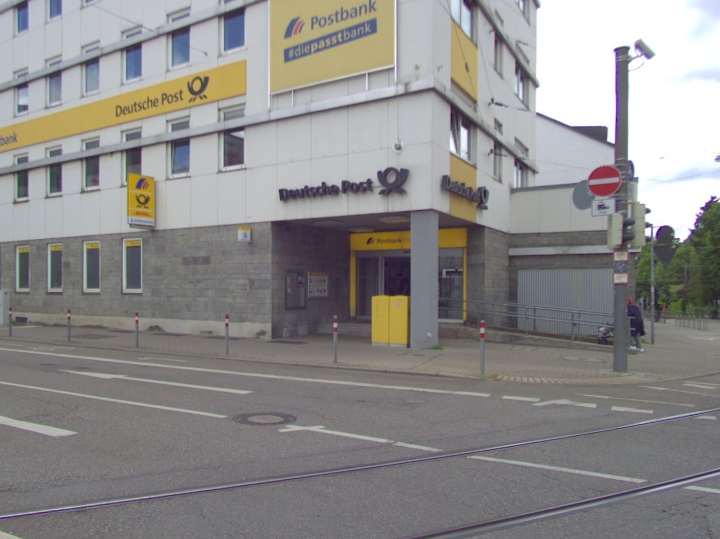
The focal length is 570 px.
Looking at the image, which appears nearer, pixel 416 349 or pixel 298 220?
pixel 416 349

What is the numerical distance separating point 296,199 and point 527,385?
351 inches

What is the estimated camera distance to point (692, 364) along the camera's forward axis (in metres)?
13.2

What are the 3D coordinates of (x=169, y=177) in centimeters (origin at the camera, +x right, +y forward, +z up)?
(-637, 1864, 300)

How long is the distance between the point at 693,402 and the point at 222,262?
1277 cm

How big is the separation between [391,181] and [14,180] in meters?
17.5

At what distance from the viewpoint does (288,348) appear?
14.5 m

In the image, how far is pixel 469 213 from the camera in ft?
56.0

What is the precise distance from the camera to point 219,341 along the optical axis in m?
16.1

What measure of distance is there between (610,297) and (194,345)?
44.7 ft

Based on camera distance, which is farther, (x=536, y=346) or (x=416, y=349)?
(x=536, y=346)

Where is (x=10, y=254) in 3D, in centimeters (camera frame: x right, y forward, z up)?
(-1487, 2283, 64)

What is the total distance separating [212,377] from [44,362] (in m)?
4.73

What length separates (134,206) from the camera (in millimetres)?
17996

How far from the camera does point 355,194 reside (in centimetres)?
1533

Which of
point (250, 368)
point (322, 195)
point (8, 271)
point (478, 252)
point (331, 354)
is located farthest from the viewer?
point (8, 271)

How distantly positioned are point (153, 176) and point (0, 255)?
9883 millimetres

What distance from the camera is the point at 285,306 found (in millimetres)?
17144

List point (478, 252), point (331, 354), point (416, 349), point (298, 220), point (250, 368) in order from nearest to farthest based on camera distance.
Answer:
point (250, 368), point (331, 354), point (416, 349), point (298, 220), point (478, 252)

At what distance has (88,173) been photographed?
830 inches

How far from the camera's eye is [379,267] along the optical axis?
919 inches

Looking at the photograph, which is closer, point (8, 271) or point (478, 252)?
point (478, 252)

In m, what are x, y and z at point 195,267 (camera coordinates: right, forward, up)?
(-5.26, 17.89, 0.06)
